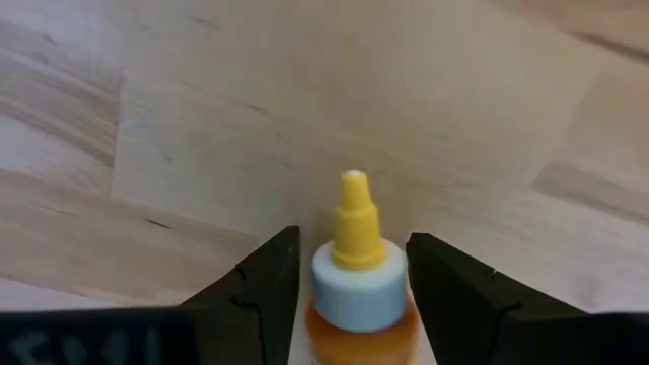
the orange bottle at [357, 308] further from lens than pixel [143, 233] no
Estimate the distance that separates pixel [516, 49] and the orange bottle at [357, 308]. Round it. approx 8 cm
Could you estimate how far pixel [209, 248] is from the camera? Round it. It's roughly 11 cm from the lens.
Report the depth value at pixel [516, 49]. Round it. It's roughly 9 cm from the lens.
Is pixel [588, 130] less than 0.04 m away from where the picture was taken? no
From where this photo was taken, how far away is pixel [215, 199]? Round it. Its depth is about 10 cm.
